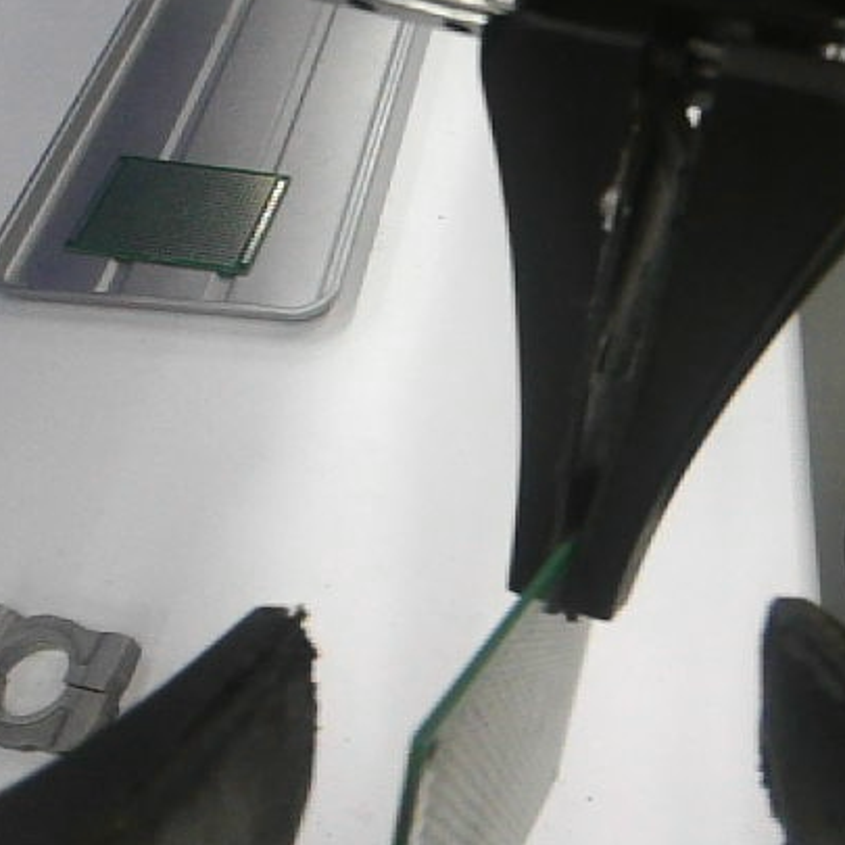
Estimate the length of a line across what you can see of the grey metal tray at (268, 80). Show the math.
True size ≈ 15.4 cm
Edge pixels: (65, 121), (381, 200)
Apparent size = √((381 − 65)² + (200 − 121)²) = 326 px
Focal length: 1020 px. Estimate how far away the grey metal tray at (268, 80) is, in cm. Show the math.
Depth = focal length × true size ÷ apparent size = 1020 × 15.4 ÷ 326 = 48.2 cm
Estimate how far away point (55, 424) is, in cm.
38.3
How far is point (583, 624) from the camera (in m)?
0.168
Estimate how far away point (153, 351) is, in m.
0.403
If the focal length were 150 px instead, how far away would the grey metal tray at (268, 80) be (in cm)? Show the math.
Depth = focal length × true size ÷ apparent size = 150 × 15.4 ÷ 326 = 7.1 cm
